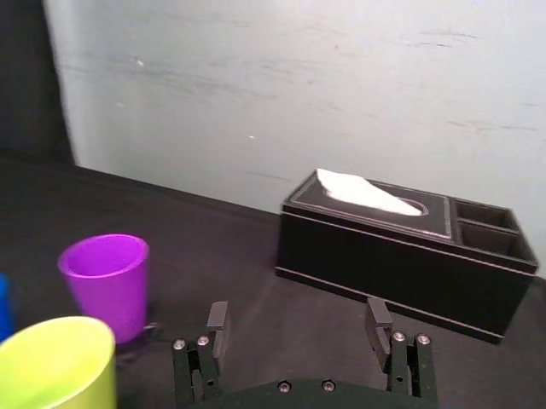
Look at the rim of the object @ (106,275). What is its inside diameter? 0.064 meters
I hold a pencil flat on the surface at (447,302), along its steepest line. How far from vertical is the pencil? 1 deg
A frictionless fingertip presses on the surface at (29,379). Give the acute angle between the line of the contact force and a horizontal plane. 12 deg
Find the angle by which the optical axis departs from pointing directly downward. 64 deg
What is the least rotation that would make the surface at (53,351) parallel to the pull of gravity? 12 deg
